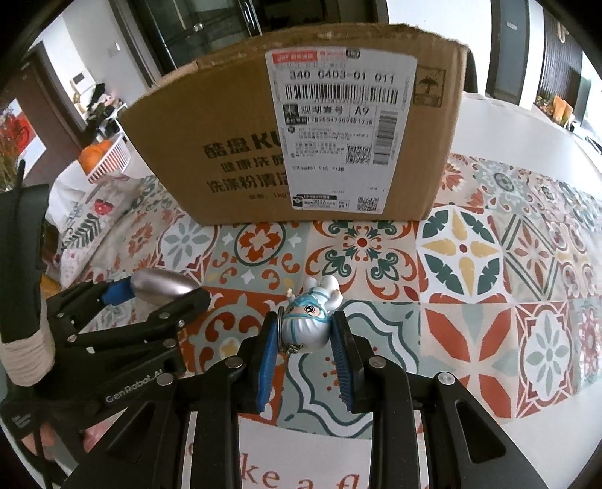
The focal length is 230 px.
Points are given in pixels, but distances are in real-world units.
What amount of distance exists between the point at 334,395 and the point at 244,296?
105 millimetres

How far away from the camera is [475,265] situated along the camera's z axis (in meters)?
0.16

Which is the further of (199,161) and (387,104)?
(199,161)

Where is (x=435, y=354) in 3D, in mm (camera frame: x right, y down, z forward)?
(92, 67, 134)

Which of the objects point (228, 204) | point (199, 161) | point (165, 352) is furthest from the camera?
point (228, 204)

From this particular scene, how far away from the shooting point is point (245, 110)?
0.11 meters

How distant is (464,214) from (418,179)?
8.5 cm

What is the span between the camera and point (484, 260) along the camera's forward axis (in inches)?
6.17

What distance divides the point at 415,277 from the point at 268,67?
0.17 meters

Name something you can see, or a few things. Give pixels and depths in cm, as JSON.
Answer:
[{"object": "patterned cloth", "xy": [470, 293], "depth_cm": 14.8}, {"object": "small figurine keychain", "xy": [309, 323], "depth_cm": 10.5}]

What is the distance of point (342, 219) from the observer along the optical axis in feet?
0.65

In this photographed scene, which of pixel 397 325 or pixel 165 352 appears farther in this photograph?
pixel 397 325

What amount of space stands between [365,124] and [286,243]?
121 mm

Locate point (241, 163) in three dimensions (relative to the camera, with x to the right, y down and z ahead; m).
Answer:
(-0.044, -0.067, 0.149)

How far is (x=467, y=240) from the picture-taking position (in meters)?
0.17

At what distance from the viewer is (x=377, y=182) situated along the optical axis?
0.15m

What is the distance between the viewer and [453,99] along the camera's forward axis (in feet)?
0.27

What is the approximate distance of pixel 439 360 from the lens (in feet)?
0.43
